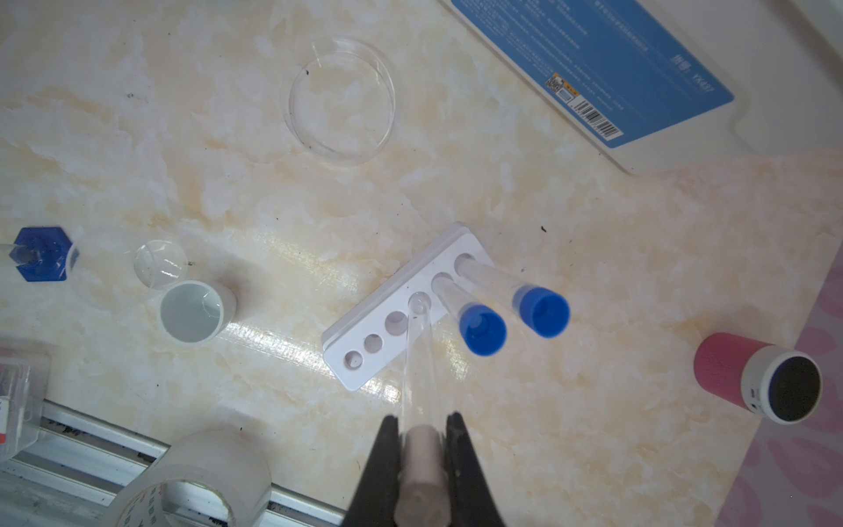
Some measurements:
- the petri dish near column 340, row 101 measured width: 8.8cm.
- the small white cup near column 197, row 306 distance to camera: 22.7cm.
